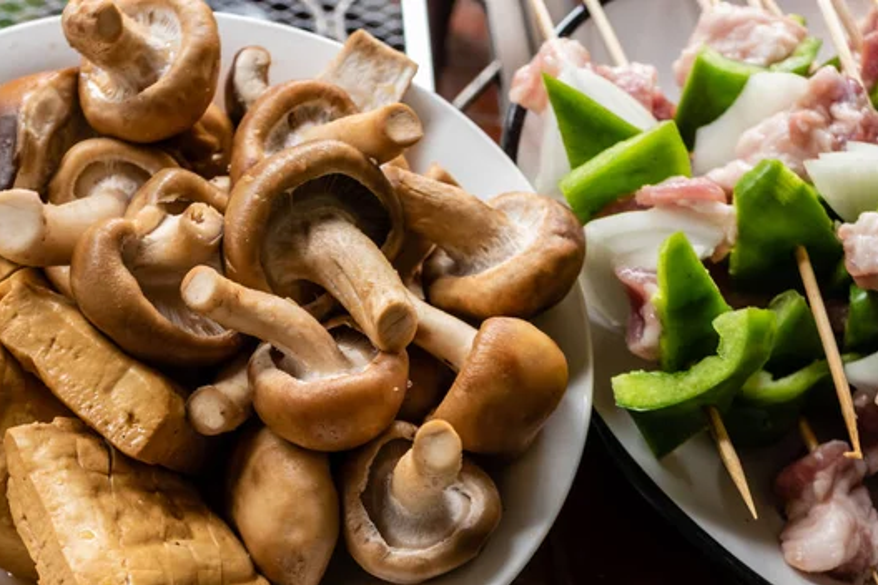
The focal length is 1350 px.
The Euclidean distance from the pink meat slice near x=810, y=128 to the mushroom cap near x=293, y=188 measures 0.185 m.
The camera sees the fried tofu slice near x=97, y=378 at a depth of 0.364 m.
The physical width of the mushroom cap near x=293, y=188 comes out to 0.047 m.
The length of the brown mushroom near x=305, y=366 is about 0.066 m.
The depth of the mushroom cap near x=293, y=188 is 0.372 m.
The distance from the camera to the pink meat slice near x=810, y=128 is 0.449 m.
